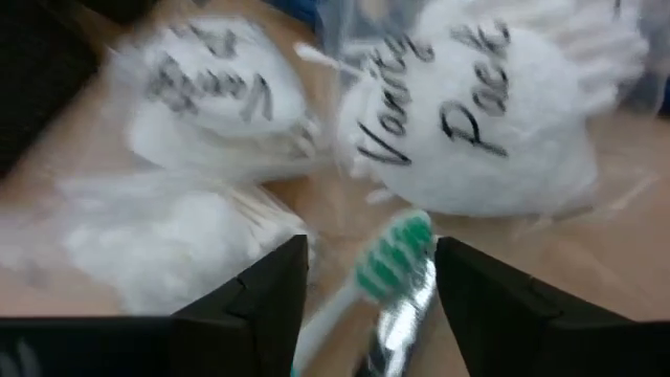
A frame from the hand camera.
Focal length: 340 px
lateral delta fingertips to the green-bristled toothbrush at x=396, y=257
Use millimetres.
right 9 mm
In the wrist camera's image, what's the vertical gap between the green-bristled toothbrush at x=396, y=257 and the gripper's pointing direction? Use millimetres.
down 6 mm
